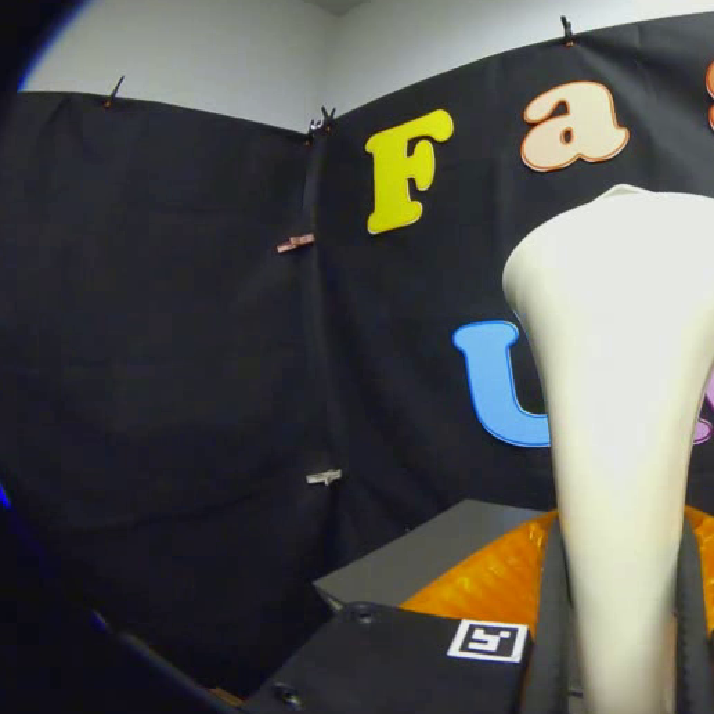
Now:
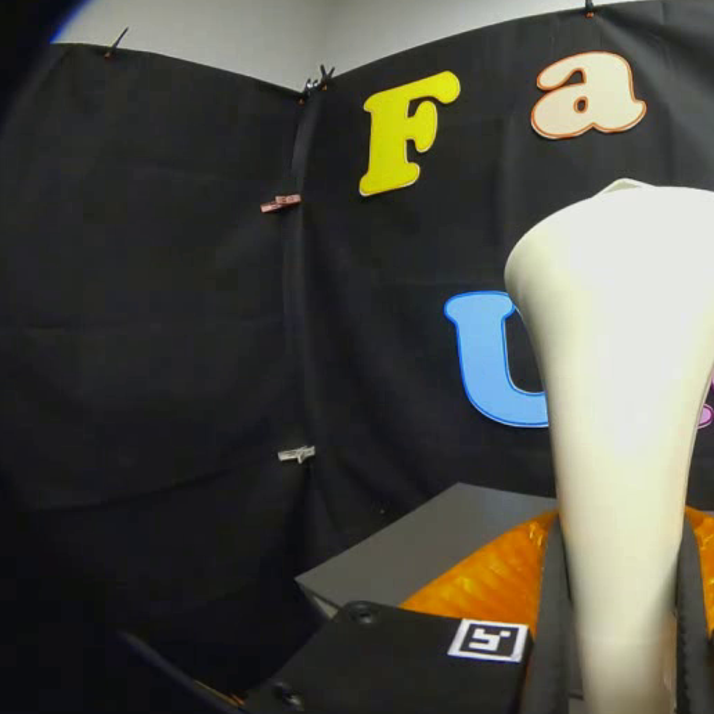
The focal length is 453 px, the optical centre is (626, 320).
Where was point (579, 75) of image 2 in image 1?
[563, 106]
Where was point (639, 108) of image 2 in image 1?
[623, 135]
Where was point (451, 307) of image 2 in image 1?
[459, 337]
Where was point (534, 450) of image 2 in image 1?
[543, 468]
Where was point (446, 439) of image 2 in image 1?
[462, 461]
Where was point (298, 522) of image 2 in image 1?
[327, 541]
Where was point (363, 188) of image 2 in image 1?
[371, 227]
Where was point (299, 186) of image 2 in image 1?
[311, 226]
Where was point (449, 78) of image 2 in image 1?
[442, 116]
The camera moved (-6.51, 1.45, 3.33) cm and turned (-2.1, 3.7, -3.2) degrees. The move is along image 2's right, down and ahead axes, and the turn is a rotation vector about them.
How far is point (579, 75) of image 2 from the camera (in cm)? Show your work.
In image 1: (563, 106)
Lens distortion: too large to triangulate
Depth by eye: about 82.9 cm
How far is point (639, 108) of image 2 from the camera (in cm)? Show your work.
In image 1: (623, 135)
Lens distortion: too large to triangulate
Depth by eye: about 81.9 cm
